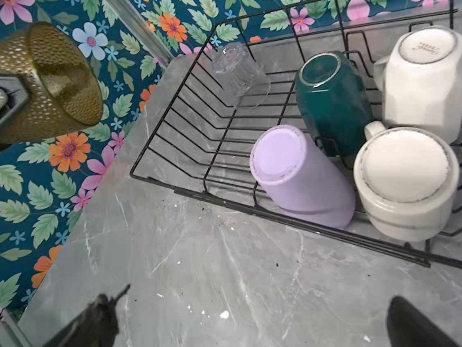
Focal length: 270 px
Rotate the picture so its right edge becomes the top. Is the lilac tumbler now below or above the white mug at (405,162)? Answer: below
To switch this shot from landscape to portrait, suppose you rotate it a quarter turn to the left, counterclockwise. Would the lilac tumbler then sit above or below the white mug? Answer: below
